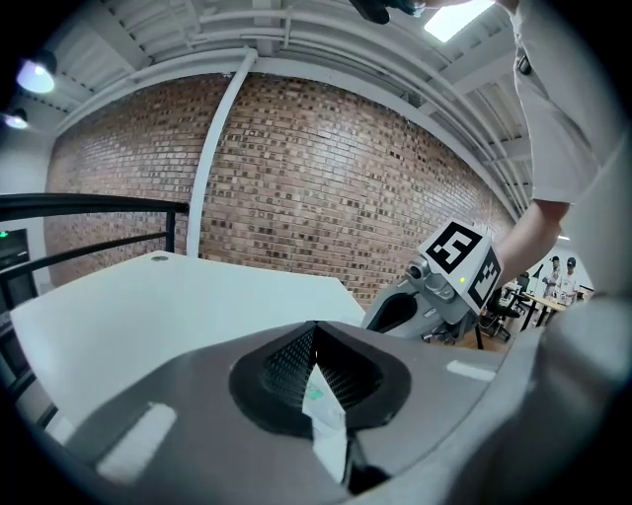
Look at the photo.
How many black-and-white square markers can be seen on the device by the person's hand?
Two black-and-white square markers are visible on it.
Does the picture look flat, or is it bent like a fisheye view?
Bent, like a fisheye view
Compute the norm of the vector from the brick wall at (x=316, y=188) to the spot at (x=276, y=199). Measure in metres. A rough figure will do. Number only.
0.3
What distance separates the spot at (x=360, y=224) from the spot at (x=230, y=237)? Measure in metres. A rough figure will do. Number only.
1.1
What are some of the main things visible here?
Brick wall, white table, black railing, a person's arm, grippers, ceiling pipes
